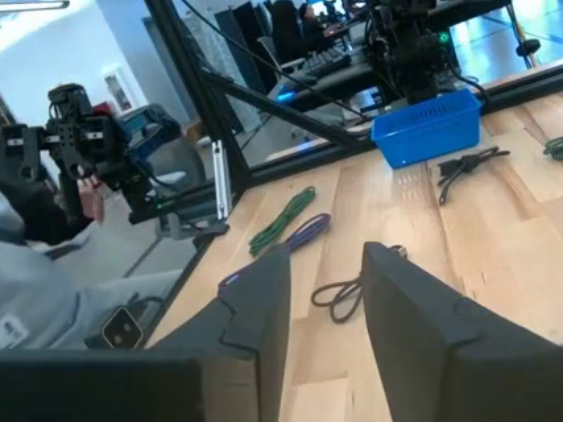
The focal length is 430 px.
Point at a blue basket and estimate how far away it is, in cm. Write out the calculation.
Position in the image: (430, 129)
Opposite edges: (377, 145), (479, 114)
Apparent size = √((479 - 377)² + (145 - 114)²) = 107 px
True size ≈ 14.1 cm
Depth = focal length × true size / apparent size = 430 × 14.1 / 107 = 56.7 cm
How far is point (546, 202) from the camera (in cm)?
41.5
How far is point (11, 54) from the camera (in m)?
4.491
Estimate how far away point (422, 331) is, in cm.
7.0
